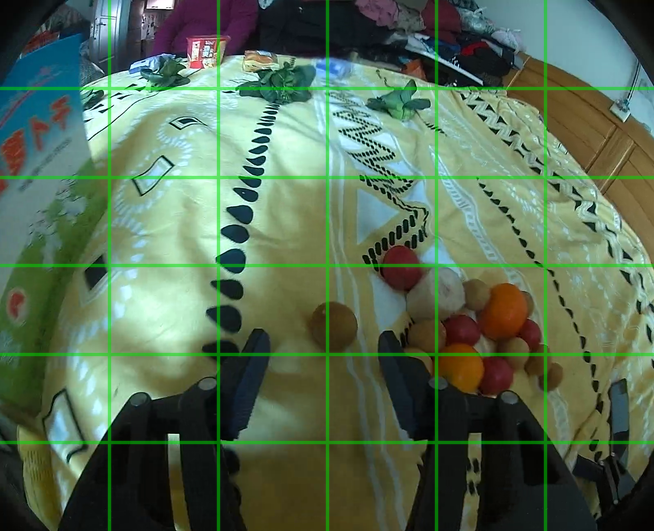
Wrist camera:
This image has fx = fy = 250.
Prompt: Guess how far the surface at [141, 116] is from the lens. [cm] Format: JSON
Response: {"answer_cm": 21.3}

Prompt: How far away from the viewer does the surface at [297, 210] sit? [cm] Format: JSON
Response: {"answer_cm": 18.1}

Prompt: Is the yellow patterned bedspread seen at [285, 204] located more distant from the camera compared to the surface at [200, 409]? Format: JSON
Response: {"answer": true}

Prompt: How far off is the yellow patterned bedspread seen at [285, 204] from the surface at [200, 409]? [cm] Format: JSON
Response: {"answer_cm": 14.9}

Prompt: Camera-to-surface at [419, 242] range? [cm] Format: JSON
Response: {"answer_cm": 17.6}

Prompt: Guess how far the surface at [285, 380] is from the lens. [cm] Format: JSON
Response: {"answer_cm": 10.8}

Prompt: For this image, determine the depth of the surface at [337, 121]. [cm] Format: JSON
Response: {"answer_cm": 31.9}

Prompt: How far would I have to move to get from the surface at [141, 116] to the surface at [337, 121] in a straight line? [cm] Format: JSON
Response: {"answer_cm": 27.9}

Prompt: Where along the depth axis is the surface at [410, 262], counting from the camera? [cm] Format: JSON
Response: {"answer_cm": 16.0}

